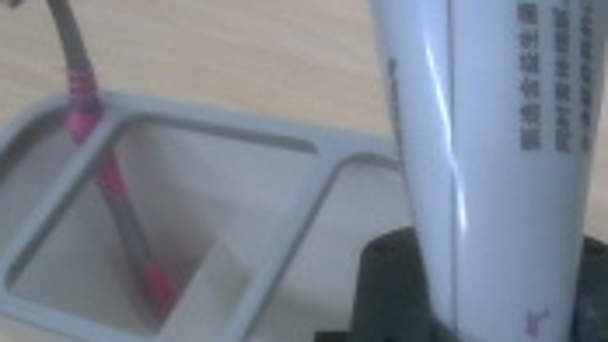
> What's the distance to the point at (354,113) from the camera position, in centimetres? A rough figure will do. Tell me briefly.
Roughly 38 cm.
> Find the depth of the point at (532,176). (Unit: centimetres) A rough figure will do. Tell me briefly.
Roughly 8 cm.
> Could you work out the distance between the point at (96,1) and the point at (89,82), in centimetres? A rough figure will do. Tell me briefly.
Somewhere around 28 cm.
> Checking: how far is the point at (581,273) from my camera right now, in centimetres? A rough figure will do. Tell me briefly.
Approximately 9 cm.
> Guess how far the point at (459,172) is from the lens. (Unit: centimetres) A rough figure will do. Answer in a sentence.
The camera is 8 cm from the point at (459,172).
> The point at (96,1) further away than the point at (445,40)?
yes
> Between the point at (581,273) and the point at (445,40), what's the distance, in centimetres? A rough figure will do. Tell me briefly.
Roughly 3 cm in a straight line.
